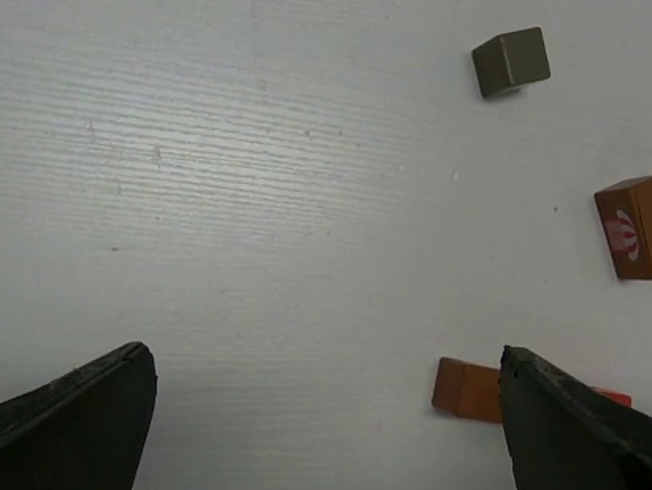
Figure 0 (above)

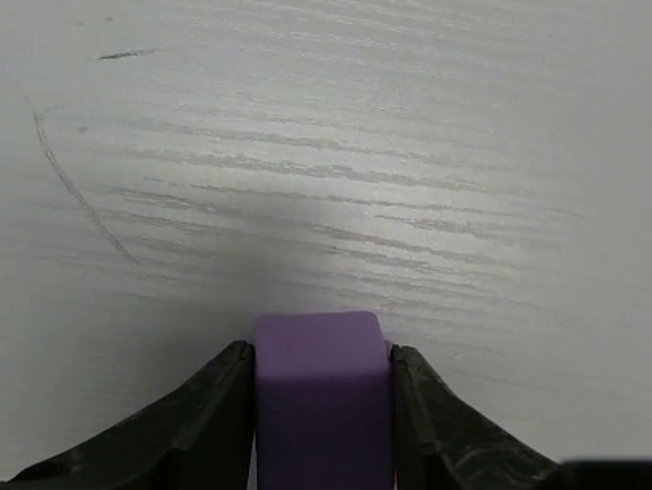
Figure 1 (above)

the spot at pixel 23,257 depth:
5.7in
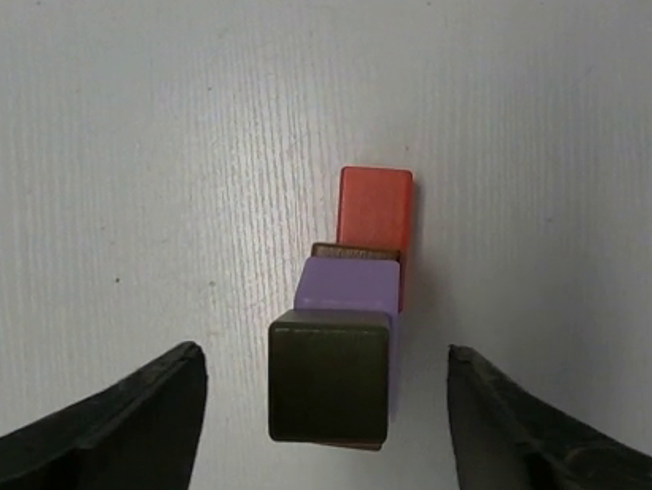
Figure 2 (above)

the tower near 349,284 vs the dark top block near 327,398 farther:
the tower
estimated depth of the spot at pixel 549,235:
11.1in
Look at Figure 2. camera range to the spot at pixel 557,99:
11.0in
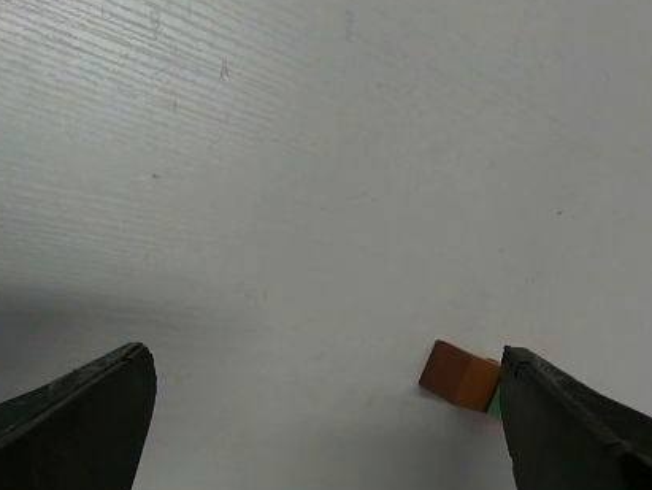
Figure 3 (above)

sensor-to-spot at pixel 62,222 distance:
9.5in
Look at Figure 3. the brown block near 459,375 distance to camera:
13.5in
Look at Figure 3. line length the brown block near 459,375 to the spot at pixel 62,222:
8.6in
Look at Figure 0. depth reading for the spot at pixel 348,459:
13.5in
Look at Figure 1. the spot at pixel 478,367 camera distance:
6.1in
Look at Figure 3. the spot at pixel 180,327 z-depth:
10.9in
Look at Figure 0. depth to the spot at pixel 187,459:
12.5in
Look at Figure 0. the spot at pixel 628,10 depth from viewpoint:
16.1in
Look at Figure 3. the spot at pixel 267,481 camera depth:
12.5in
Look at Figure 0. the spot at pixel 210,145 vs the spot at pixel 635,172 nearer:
the spot at pixel 210,145
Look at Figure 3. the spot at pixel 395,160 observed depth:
12.6in
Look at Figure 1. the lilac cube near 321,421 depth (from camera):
5.1in
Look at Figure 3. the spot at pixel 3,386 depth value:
9.5in
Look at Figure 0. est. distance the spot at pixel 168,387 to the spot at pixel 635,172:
12.7in
